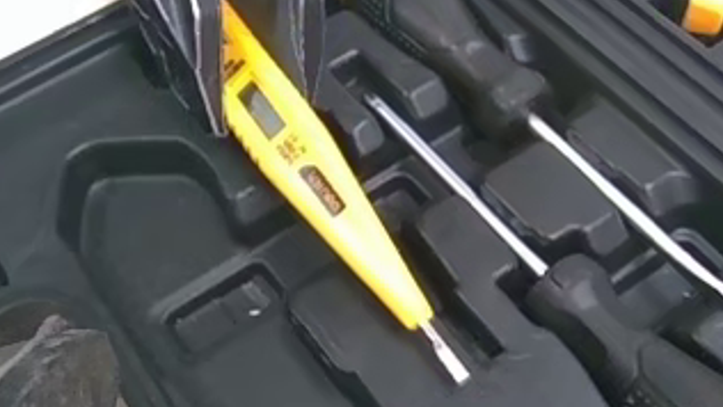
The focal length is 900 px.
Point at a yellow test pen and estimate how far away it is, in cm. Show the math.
Pixel: (273, 117)
Edge pixels: (306, 220), (358, 181)
Size in the image = √((358 - 306)² + (220 - 181)²) = 65 px
True size ≈ 1.5 cm
Distance = focal length · true size / size in the image = 900 · 1.5 / 65 = 20.8 cm
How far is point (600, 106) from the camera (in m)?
0.225
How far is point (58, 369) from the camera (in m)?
0.083
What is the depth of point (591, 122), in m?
0.223
